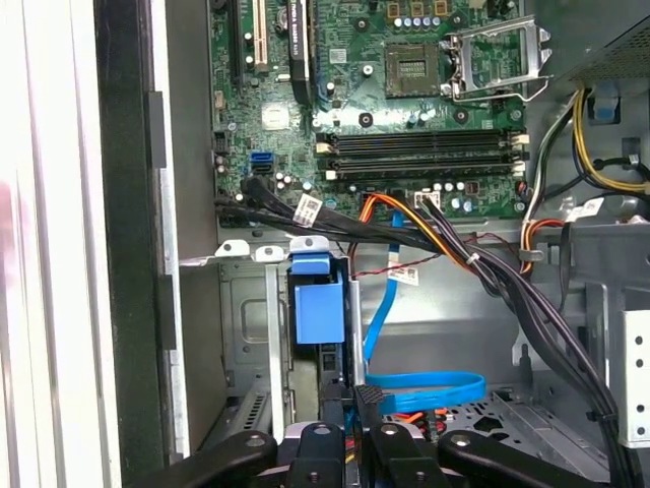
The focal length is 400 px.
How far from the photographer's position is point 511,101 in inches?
12.38

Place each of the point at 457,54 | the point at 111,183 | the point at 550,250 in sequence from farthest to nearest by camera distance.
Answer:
the point at 457,54 > the point at 550,250 > the point at 111,183

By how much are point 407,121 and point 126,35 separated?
0.214m

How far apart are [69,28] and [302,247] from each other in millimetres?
130

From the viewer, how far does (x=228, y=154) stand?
0.313 metres

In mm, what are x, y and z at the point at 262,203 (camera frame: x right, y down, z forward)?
(-40, -30, 268)

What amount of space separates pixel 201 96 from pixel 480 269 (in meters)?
0.226

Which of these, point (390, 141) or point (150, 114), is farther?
point (390, 141)

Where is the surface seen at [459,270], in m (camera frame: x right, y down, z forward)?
(0.114, 0.019, 0.336)

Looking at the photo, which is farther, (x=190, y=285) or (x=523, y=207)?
(x=523, y=207)

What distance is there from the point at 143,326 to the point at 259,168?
0.177m

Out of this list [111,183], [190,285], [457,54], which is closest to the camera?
[111,183]

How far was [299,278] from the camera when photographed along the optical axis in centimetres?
18.1

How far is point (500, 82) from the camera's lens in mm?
302

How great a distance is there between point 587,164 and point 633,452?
188 mm

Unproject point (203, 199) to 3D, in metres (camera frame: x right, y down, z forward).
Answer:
(-0.082, -0.034, 0.277)

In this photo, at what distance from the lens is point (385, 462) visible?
3.88 inches

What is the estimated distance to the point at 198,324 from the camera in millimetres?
261

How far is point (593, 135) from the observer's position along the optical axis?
1.068 ft

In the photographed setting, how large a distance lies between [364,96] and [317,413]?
239 mm

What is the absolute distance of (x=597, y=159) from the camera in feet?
1.067

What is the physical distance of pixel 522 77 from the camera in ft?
0.976
